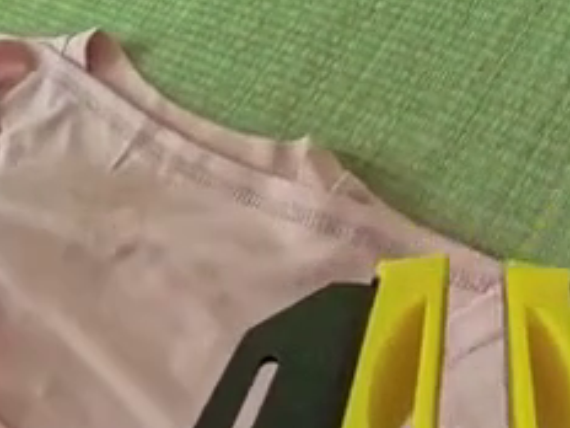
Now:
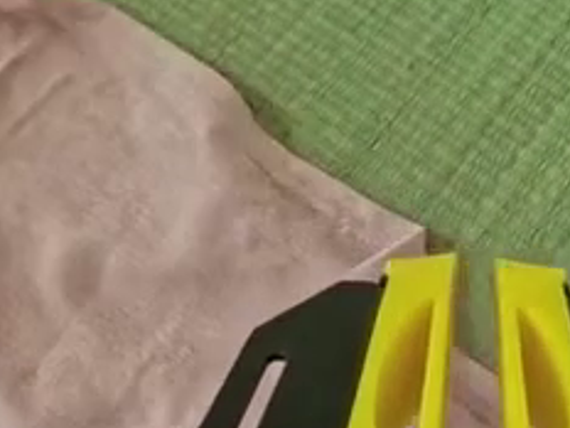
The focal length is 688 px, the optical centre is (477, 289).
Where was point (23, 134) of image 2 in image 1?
[154, 189]
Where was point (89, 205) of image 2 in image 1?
[217, 235]
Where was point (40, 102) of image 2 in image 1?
[166, 160]
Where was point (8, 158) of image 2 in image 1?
[143, 211]
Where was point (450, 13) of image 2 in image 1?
[509, 17]
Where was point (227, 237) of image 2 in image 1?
[337, 236]
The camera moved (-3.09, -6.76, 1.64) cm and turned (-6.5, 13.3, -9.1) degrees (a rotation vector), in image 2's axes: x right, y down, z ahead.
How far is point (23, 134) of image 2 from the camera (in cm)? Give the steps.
Match in image 1: (154, 189)
Lens distortion: too large to triangulate
Depth ≈ 36.9 cm
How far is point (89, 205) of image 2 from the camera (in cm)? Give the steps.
Match in image 1: (217, 235)
Lens distortion: too large to triangulate
Depth ≈ 36.1 cm
